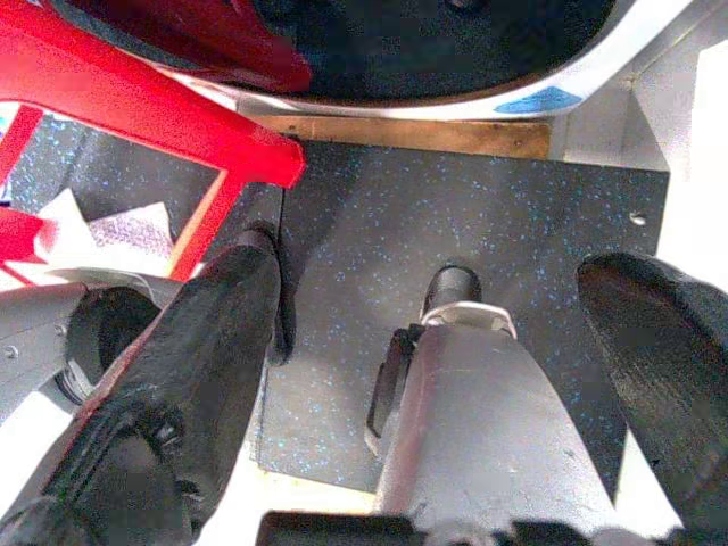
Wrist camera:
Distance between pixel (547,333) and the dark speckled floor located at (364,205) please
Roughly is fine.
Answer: 288mm
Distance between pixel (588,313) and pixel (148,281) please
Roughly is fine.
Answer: 323mm
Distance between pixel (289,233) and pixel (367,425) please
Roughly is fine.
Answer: 402mm
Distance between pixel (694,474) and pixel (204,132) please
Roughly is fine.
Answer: 451mm
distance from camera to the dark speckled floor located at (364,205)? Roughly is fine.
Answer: 610mm
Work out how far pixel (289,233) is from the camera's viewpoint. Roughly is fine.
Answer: 632mm
